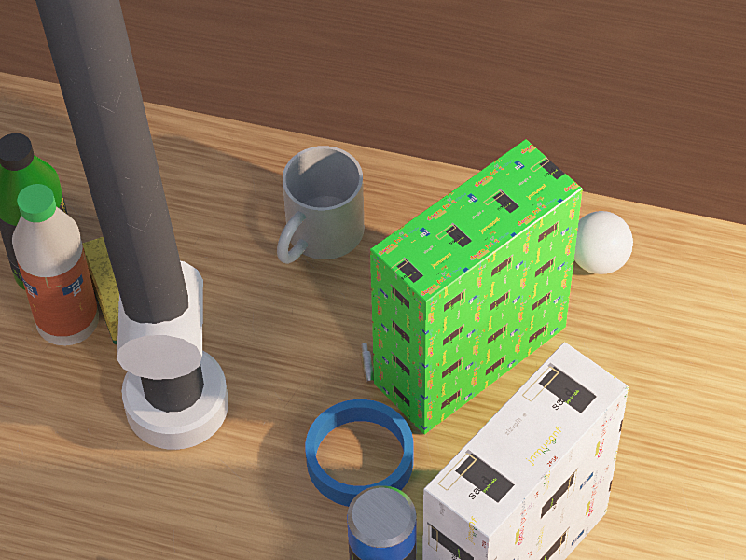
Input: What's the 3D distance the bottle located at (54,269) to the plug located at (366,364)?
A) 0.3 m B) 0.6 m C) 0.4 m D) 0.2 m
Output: A
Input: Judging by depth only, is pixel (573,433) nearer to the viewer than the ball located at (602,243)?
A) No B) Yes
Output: B
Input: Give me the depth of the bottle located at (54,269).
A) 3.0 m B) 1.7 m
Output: B
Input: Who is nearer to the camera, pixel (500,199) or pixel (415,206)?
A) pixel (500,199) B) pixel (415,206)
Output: A
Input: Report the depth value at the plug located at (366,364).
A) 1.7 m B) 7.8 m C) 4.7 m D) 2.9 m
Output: A
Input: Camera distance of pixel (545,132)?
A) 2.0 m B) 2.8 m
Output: B
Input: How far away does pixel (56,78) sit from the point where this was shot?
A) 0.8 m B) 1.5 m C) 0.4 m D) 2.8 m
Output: D
